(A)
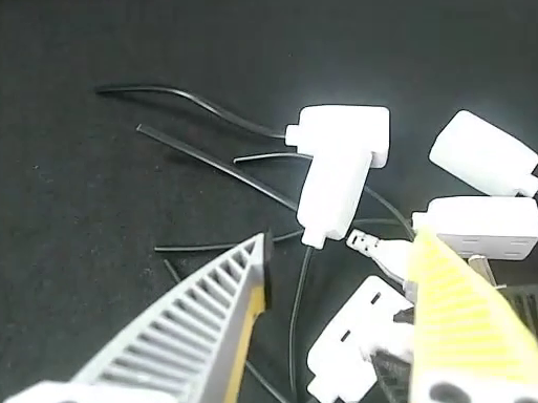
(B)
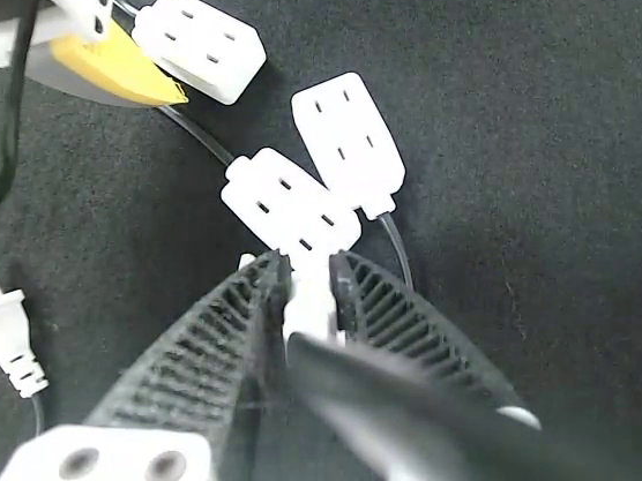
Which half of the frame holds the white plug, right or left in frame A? right
